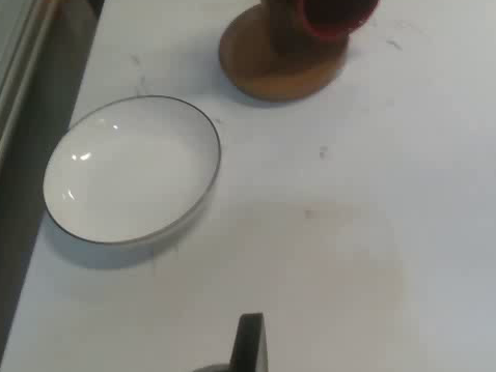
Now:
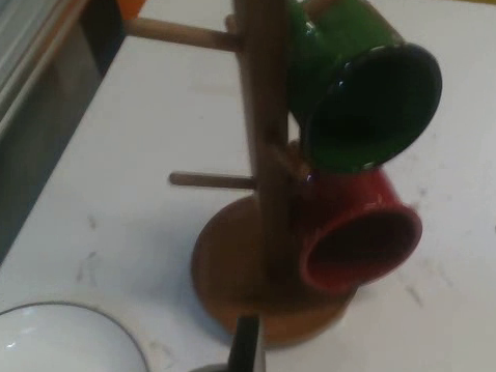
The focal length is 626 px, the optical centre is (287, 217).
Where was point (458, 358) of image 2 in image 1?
[437, 72]
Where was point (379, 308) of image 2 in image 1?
[370, 57]
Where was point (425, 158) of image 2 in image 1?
out of view
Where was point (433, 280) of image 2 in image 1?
[407, 30]
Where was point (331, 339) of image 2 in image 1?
[339, 85]
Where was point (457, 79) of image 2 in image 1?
out of view
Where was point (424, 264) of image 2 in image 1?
[399, 22]
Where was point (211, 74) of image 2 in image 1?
out of view
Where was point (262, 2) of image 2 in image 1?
out of view
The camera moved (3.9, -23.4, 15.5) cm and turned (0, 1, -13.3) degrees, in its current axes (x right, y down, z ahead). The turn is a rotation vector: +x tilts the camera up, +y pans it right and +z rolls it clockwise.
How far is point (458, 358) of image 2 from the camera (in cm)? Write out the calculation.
Match in image 1: (437, 72)
Lens distortion: small
Corrected for the turn = (437, 72) rotated by (0, -1, 13.3) degrees = (455, 110)
Disparity in y = 110 - 358 = -248 px
Pixels from centre = 110 - 217 = -107 px
Depth = (focal length · move down - pixels from centre · move ahead) / disparity = (626 · (-23.4) - (-107) · 15.5) / (-248) = (-14648.4 - (-1658.5)) / (-248) = -12989.9 / (-248) = 52.4 cm
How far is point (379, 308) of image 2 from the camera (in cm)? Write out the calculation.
Match in image 1: (370, 57)
Lens distortion: small
Corrected for the turn = (370, 57) rotated by (0, -1, 13.3) degrees = (393, 79)
Disparity in y = 79 - 308 = -229 px
Pixels from centre = 79 - 217 = -138 px
Depth = (focal length · move down - pixels from centre · move ahead) / disparity = (626 · (-23.4) - (-138) · 15.5) / (-229) = (-14648.4 - (-2139)) / (-229) = -12509.4 / (-229) = 54.6 cm
